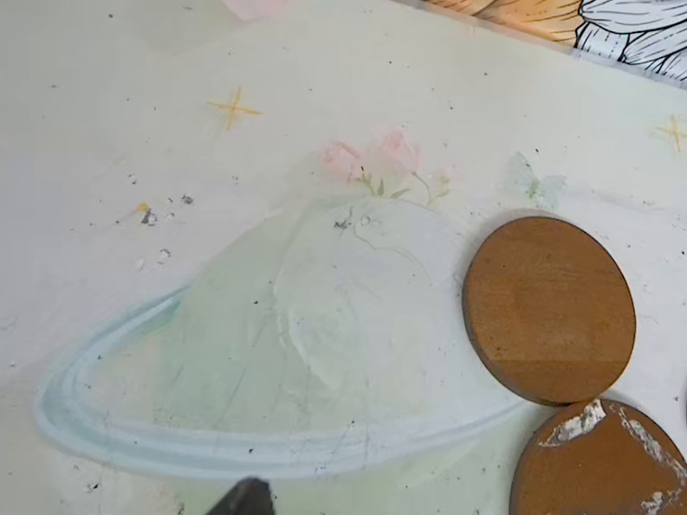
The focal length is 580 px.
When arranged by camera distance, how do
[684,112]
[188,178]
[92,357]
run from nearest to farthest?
[92,357] → [188,178] → [684,112]

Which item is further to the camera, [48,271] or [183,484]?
[48,271]

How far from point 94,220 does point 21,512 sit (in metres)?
0.123

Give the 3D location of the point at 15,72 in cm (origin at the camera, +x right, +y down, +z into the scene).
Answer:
(-16.8, -9.7, 37.1)

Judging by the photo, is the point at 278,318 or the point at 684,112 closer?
the point at 278,318

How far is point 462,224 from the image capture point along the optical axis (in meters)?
0.363

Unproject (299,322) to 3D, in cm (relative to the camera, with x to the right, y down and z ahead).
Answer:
(-1.8, 3.0, 33.0)

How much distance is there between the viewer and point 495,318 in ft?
1.080

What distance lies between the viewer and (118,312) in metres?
0.325

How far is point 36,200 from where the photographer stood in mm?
343

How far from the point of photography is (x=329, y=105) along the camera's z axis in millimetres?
387

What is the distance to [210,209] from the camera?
35.0 cm

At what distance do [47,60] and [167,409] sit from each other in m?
0.199

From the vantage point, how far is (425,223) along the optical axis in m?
0.361

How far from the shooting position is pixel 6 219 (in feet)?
1.110

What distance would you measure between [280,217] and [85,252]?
90 millimetres

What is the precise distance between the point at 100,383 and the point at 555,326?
0.740ft

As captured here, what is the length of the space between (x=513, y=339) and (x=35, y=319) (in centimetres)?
22.8

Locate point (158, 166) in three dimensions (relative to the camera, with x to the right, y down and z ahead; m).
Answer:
(-0.094, -0.049, 0.357)

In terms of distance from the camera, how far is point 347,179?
1.203 ft

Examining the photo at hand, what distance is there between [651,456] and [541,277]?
0.112m

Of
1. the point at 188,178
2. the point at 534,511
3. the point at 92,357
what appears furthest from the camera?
the point at 188,178

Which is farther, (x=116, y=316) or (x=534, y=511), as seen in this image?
(x=116, y=316)
